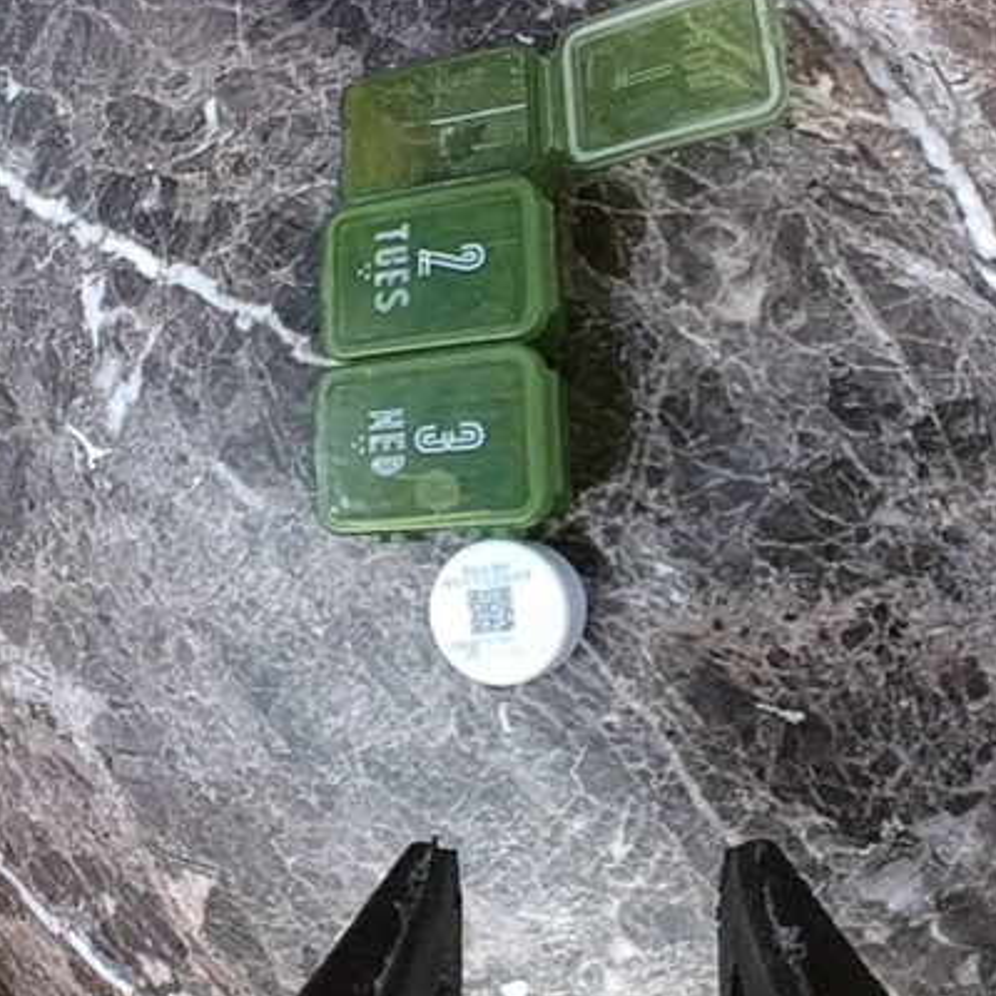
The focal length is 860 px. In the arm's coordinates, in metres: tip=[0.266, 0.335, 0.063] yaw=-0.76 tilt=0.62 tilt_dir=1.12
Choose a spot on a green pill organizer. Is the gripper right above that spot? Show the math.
Green pill organizer: at (441, 439)
Spot straight below the gripper: (653, 778)
Offset right in the image ~ -0.029 m
Offset up in the image ~ 0.058 m
Image right, in the arm's axes = (cos(yaw), sin(yaw)) = (cos(-0.76), sin(-0.76)) = (0.725, -0.689)
Image up, in the arm's axes = (-sin(yaw), cos(yaw)) = (0.689, 0.725)
Move = offset right * image right + offset up * image up = -0.029 * (0.725, -0.689) + 0.058 * (0.689, 0.725) = (0.019, 0.062) m
New position = tip + move = (0.266, 0.335) + (0.019, 0.062) = (0.285, 0.397) m
Distance to move = sqrt(0.019**2 + 0.062**2) = 0.065 m
Lined up (within 0.02 m)? 0.065 >= 0.02, so no
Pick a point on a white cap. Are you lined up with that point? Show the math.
White cap: at (506, 606)
Spot straight below the gripper: (653, 778)
Offset right in the image ~ -0.023 m
Offset up in the image ~ 0.032 m
Image right, in the arm's axes = (cos(yaw), sin(yaw)) = (cos(-0.76), sin(-0.76)) = (0.725, -0.689)
Image up, in the arm's axes = (-sin(yaw), cos(yaw)) = (0.689, 0.725)
Move = offset right * image right + offset up * image up = -0.023 * (0.725, -0.689) + 0.032 * (0.689, 0.725) = (0.005, 0.039) m
New position = tip + move = (0.266, 0.335) + (0.005, 0.039) = (0.271, 0.374) m
Distance to move = sqrt(0.005**2 + 0.039**2) = 0.039 m
Lined up (within 0.02 m)? 0.039 >= 0.02, so no
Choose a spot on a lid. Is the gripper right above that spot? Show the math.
Lid: at (673, 70)
Spot straight below the gripper: (653, 778)
Offset right in the image ~ 0.010 m
Offset up in the image ~ 0.117 m
Image right, in the arm's axes = (cos(yaw), sin(yaw)) = (cos(-0.76), sin(-0.76)) = (0.725, -0.689)
Image up, in the arm's axes = (-sin(yaw), cos(yaw)) = (0.689, 0.725)
Move = offset right * image right + offset up * image up = 0.010 * (0.725, -0.689) + 0.117 * (0.689, 0.725) = (0.088, 0.078) m
New position = tip + move = (0.266, 0.335) + (0.088, 0.078) = (0.354, 0.413) m
Distance to move = sqrt(0.088**2 + 0.078**2) = 0.118 m
Lined up (within 0.02 m)? 0.118 >= 0.02, so no
